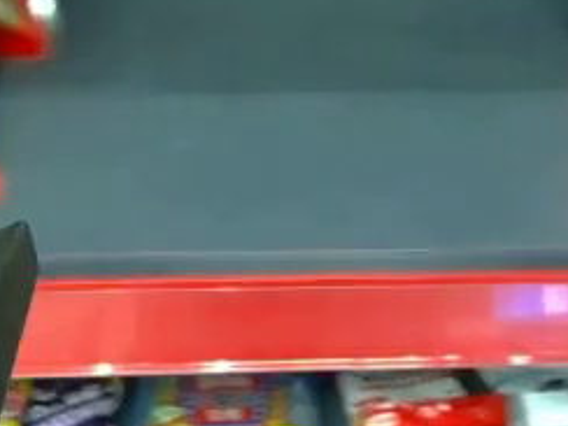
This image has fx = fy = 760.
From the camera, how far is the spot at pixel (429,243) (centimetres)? Depth: 29.2 cm.
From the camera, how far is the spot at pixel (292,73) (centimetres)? Depth: 39.4 cm.
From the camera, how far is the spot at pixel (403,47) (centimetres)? Depth: 41.5 cm.
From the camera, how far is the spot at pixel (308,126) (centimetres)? Depth: 35.8 cm.
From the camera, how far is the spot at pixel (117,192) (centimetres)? Depth: 31.9 cm.
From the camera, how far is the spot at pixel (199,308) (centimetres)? Depth: 28.2 cm.
